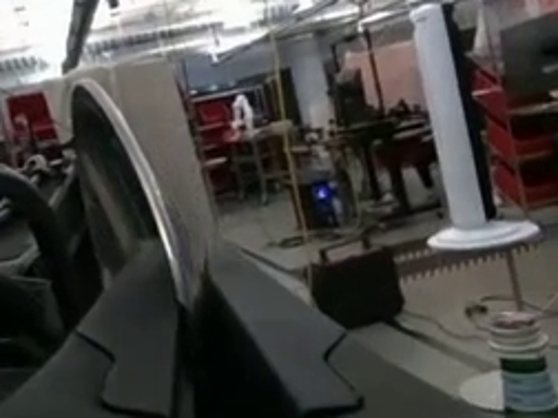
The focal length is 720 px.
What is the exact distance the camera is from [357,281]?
4.188m

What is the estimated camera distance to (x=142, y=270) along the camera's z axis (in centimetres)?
9.2

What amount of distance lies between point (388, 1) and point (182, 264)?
589.7 centimetres

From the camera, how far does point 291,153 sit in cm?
567.4

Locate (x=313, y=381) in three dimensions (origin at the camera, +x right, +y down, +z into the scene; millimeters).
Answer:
(3, 16, 69)

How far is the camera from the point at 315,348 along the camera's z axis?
7.5 cm

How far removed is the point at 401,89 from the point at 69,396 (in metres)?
5.764

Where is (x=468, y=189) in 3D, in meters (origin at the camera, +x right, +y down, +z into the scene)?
(0.829, -0.098, 3.522)

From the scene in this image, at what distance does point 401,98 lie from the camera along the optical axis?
569.8cm

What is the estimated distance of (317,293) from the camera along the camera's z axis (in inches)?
162.12

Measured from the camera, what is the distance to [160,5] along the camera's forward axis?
5.483m

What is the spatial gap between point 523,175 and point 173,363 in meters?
5.258

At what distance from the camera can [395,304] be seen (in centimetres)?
425.5

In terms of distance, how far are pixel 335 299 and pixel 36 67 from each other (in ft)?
9.432

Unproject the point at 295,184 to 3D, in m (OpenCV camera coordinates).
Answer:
(0.100, -0.189, 5.614)

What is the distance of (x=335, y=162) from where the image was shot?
18.498ft
